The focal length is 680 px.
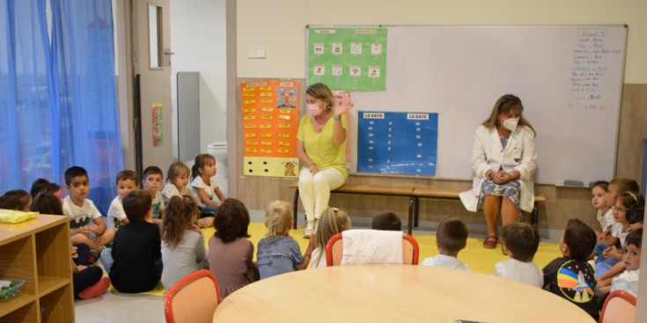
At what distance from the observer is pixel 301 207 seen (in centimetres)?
636

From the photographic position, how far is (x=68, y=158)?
18.6ft

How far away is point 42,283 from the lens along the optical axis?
3346mm

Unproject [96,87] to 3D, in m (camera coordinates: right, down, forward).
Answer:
(-2.00, -0.65, 6.02)

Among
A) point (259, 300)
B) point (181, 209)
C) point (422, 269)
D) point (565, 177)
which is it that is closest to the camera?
point (259, 300)

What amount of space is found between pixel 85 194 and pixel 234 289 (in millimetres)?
1676

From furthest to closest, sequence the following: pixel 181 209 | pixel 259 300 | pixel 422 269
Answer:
1. pixel 181 209
2. pixel 422 269
3. pixel 259 300

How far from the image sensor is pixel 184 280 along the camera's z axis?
245 cm

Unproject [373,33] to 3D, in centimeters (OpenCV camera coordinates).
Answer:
(44, -112, 595)

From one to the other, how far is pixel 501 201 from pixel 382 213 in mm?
1936

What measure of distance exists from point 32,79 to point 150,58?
5.71 ft

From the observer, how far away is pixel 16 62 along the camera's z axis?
5051mm

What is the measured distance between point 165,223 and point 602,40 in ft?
12.2

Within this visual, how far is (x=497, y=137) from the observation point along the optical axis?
18.4 ft

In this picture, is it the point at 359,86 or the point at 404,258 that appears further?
the point at 359,86

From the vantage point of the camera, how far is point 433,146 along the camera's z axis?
19.6 ft

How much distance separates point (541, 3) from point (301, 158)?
2.40 metres

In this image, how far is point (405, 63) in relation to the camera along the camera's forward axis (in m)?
5.91

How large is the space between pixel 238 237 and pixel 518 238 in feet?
5.09

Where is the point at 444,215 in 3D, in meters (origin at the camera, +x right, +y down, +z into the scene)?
(1.07, 0.48, 6.07)

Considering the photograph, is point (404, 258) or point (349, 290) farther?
point (404, 258)

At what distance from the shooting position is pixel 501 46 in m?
5.72
